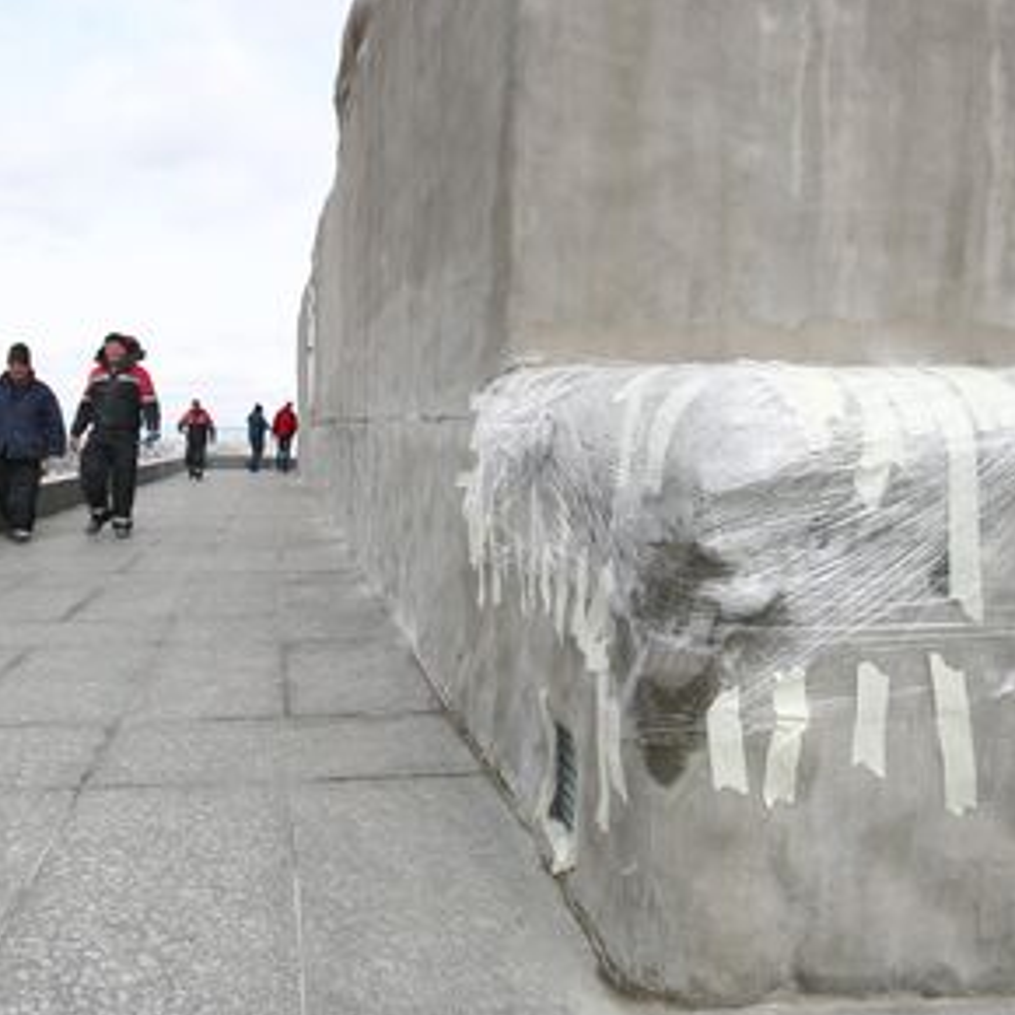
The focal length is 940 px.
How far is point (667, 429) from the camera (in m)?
1.872
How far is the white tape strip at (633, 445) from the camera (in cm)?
195.8
